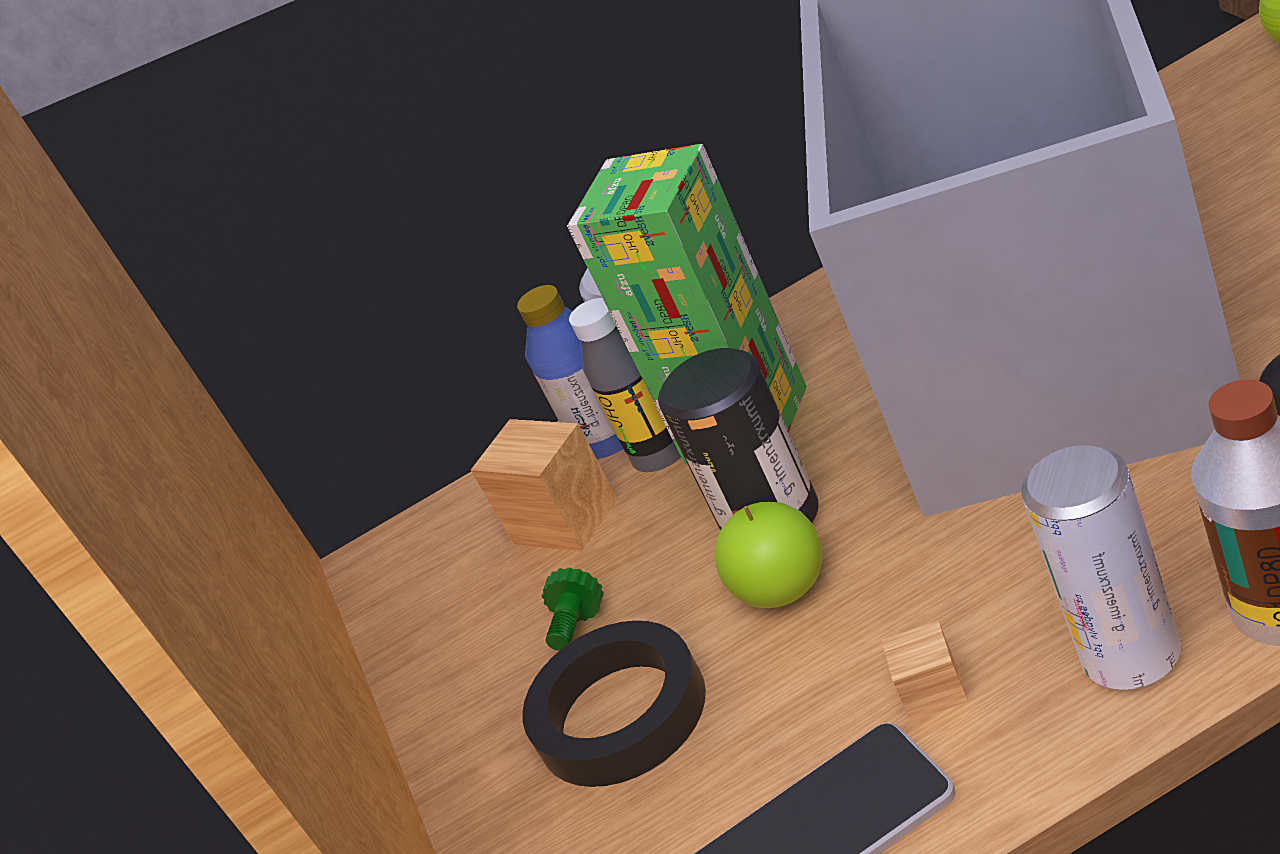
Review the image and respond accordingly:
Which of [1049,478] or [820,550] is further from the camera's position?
[820,550]

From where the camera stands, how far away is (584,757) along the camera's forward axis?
40.54 inches

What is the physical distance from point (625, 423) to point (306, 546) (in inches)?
10.22

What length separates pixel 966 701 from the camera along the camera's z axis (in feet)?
3.223

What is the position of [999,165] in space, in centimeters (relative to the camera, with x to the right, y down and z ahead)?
(19.3, -14.1, 96.6)

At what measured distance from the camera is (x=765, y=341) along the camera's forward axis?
120.7 cm

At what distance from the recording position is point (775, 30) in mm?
3154

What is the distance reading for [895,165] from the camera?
1.286 metres

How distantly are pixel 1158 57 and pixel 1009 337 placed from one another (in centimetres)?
172.8

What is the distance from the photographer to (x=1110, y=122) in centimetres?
125.6

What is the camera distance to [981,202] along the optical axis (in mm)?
971

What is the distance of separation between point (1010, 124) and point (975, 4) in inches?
3.78

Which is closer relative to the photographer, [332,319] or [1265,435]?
[1265,435]

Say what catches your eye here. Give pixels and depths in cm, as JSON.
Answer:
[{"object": "can", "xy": [1102, 566], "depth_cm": 88.8}]

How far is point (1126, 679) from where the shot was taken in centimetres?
93.6

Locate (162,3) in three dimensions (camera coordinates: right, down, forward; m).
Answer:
(-1.140, -1.011, 4.286)

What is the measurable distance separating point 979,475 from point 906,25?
330 millimetres

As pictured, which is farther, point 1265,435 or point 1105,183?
point 1105,183
